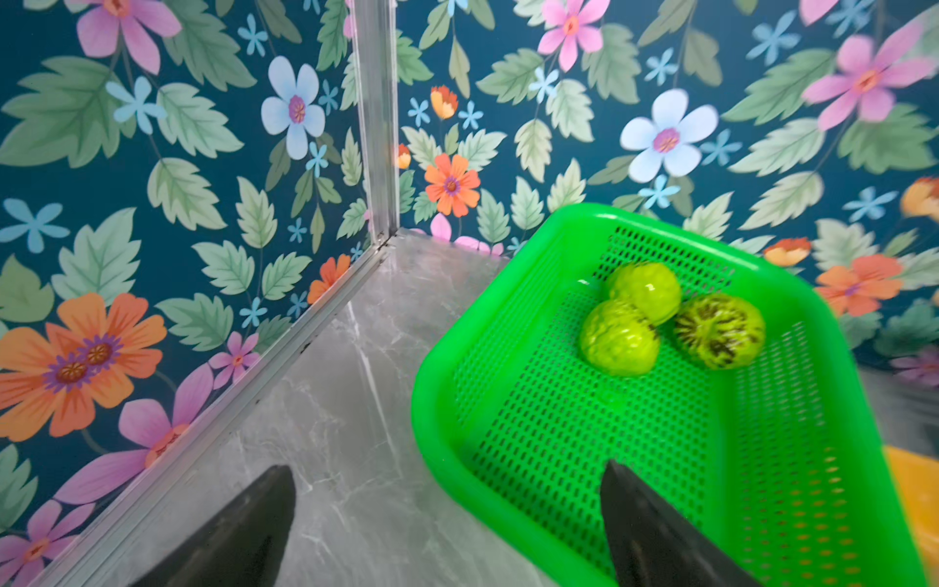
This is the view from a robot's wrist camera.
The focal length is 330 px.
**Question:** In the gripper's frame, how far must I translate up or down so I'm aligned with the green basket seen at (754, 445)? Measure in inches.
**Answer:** down 5.3 inches

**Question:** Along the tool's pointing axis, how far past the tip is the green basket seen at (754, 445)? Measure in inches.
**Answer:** 4.9 inches

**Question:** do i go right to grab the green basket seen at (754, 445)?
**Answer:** yes

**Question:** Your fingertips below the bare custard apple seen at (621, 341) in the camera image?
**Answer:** yes

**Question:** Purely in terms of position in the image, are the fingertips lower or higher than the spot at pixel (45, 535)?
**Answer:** higher

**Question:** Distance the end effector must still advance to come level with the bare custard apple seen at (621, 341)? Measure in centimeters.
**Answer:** 18.9 centimeters

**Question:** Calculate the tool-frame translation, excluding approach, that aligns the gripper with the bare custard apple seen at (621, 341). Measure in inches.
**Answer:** right 6.1 inches and down 3.3 inches

